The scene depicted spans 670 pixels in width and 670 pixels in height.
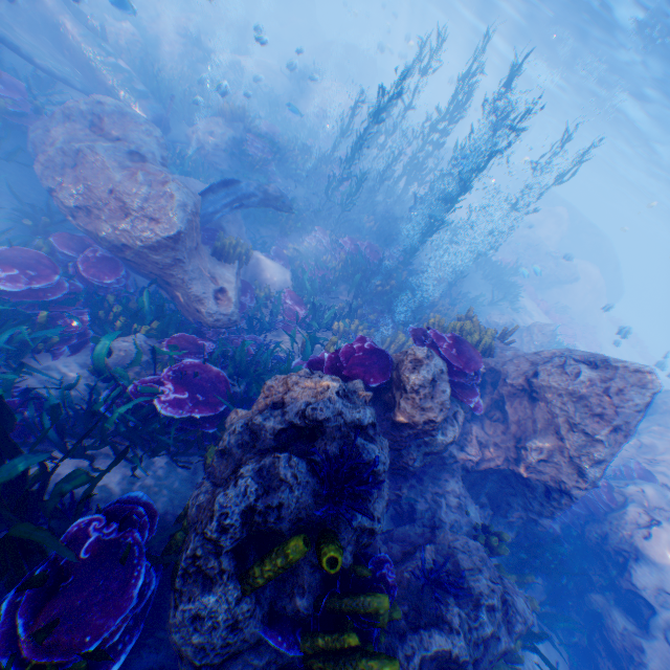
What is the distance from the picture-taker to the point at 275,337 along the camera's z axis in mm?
8922

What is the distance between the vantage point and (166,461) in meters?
4.64

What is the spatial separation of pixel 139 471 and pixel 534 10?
30.8 m

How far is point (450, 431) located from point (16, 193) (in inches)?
405

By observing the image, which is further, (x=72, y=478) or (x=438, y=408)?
(x=438, y=408)

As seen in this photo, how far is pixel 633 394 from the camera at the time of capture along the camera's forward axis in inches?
225

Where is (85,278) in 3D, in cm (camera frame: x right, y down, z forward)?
(-508, -114, 682)

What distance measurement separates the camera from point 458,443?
667 centimetres

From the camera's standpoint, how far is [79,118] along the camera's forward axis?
7.85 m

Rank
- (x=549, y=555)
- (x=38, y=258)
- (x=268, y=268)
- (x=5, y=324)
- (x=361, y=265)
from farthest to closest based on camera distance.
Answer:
1. (x=361, y=265)
2. (x=268, y=268)
3. (x=549, y=555)
4. (x=38, y=258)
5. (x=5, y=324)

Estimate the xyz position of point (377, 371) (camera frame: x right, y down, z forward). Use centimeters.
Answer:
(60, 51, 471)

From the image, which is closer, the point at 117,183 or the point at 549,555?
the point at 117,183

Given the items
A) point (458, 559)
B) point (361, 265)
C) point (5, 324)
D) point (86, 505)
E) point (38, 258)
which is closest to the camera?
point (86, 505)

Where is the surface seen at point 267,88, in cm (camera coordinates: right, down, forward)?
(-468, -1708, 2320)

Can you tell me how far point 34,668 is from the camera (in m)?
2.16

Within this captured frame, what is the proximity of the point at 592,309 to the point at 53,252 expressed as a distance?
35.6 meters

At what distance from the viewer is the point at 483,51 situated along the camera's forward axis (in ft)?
45.9

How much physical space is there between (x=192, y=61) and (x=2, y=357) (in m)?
20.8

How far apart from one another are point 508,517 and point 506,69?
48171 mm

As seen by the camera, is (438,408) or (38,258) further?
(38,258)

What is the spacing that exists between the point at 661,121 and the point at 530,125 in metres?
22.5

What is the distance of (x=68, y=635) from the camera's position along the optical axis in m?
2.19

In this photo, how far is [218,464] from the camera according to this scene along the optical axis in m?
3.38
